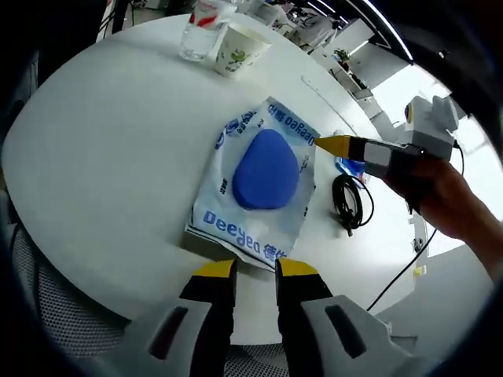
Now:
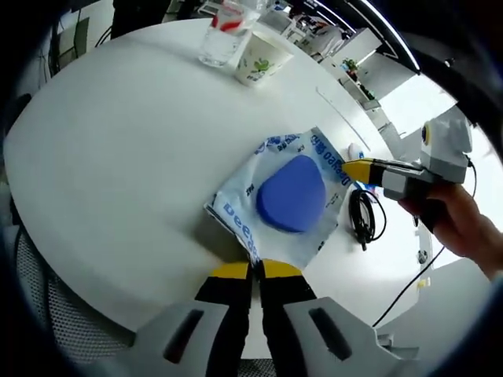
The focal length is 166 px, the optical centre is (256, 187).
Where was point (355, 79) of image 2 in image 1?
[347, 69]
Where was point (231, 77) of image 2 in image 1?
[211, 70]
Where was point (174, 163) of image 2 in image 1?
[152, 153]
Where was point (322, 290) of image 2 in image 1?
hidden
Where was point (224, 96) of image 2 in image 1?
[202, 88]
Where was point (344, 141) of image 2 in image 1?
[330, 128]
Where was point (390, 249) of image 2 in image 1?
[381, 236]
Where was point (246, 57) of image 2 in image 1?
[223, 50]
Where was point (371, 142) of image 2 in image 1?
[359, 128]
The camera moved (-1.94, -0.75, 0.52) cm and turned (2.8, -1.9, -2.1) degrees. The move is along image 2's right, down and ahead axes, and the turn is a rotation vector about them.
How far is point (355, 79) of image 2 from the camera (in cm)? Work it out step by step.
Same point in image 1: (347, 69)
Lens distortion: too large to triangulate
Depth by eye: about 243.9 cm
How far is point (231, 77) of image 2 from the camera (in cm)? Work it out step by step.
Same point in image 1: (211, 70)
Lens distortion: too large to triangulate
Depth by eye: about 21.4 cm
